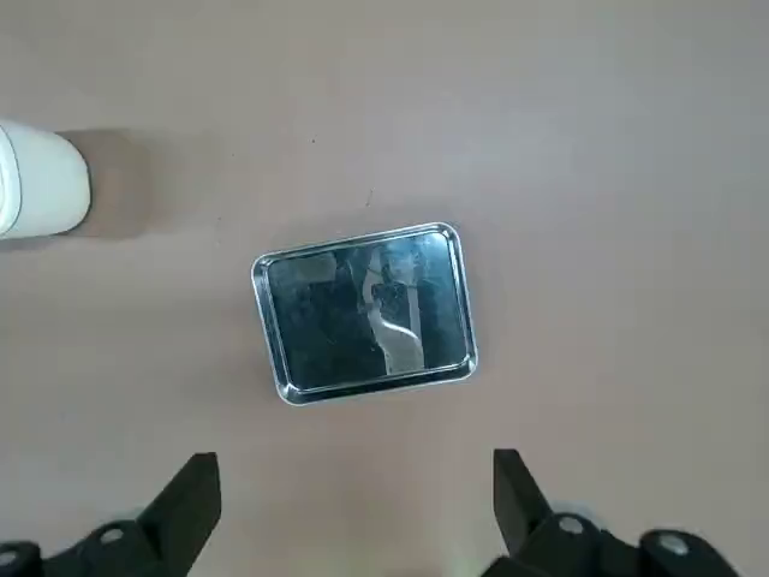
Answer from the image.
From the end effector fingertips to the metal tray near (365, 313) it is 447mm.
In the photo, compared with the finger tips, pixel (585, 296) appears higher.
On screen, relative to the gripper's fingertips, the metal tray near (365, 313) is higher.
